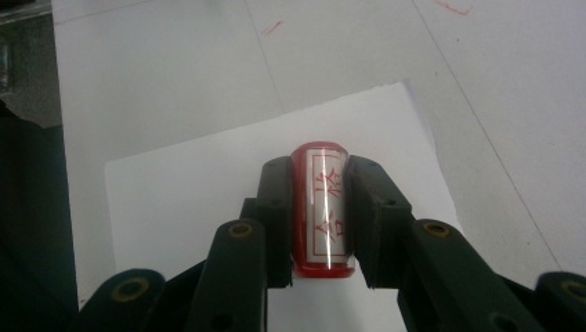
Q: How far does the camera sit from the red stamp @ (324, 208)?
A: It's roughly 9.0 cm from the lens.
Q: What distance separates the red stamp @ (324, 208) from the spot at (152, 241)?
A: About 8.4 cm apart.
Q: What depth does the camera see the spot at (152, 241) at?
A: That's 13.1 cm.
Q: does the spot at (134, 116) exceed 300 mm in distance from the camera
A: No
